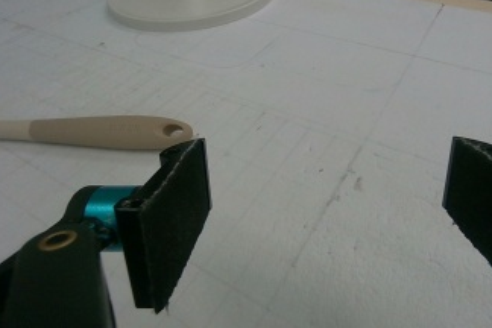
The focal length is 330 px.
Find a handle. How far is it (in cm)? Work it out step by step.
Pixel: (122, 132)
Edge pixels: (82, 117), (82, 145)
Span in pixels = 145 - 117 = 28 px
Real span ≈ 1.9 cm
Distance = focal length × real span / span in pixels = 330 × 1.9 / 28 = 22.4 cm
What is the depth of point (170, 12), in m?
0.367
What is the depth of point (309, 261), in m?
0.167
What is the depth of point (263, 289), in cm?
15.9
